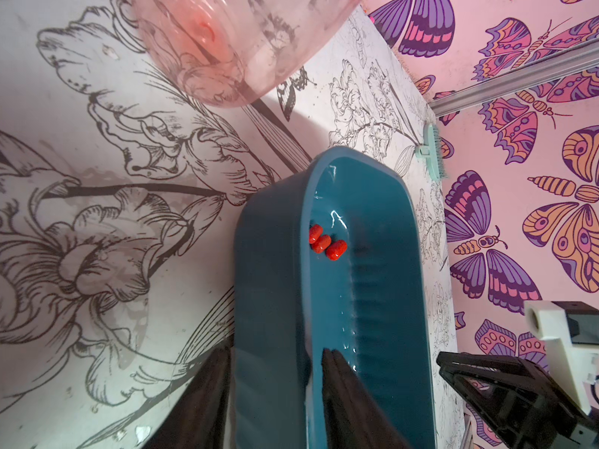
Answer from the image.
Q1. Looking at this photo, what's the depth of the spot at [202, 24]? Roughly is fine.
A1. 15cm

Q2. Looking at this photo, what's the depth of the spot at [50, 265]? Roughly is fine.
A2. 9cm

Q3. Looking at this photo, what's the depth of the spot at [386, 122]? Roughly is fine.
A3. 39cm

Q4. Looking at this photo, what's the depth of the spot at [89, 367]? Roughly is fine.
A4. 9cm

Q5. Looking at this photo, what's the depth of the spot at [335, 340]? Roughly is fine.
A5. 22cm

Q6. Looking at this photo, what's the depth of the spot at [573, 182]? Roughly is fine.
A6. 56cm

